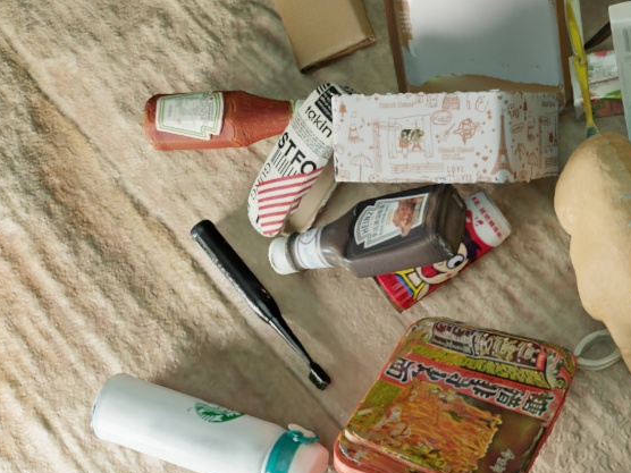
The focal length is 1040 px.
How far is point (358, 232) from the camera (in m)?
0.933
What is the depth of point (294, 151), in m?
0.971
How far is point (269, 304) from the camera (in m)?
1.003
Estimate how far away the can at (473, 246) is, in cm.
96.9
